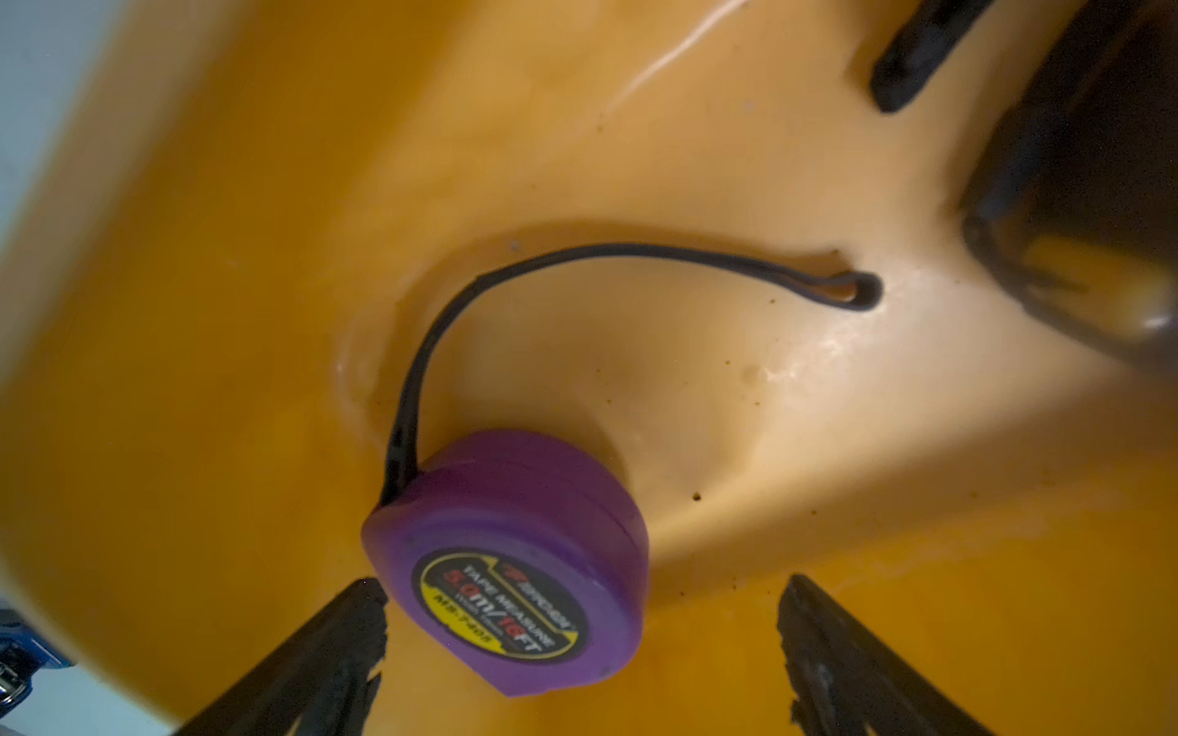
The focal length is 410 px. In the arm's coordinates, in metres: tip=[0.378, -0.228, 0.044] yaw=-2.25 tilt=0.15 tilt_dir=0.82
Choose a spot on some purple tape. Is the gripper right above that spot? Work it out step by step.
Purple tape: at (510, 574)
Going straight down, the gripper lands at: (582, 596)
Offset right in the image ≈ -0.016 m
Offset up in the image ≈ 0.007 m
Image right, in the arm's axes = (cos(yaw), sin(yaw)) = (cos(-2.25), sin(-2.25)) = (-0.628, -0.778)
Image up, in the arm's axes = (-sin(yaw), cos(yaw)) = (0.778, -0.628)
Move = offset right × image right + offset up × image up = -0.016 × (-0.628, -0.778) + 0.007 × (0.778, -0.628) = (0.015, 0.008) m
Goal = tip + move = (0.378, -0.228) + (0.015, 0.008) = (0.393, -0.220) m
Length of the move = √(0.015² + 0.008²) = 0.017 m
Lined up (within 0.02 m)? 0.017 < 0.02, so yes
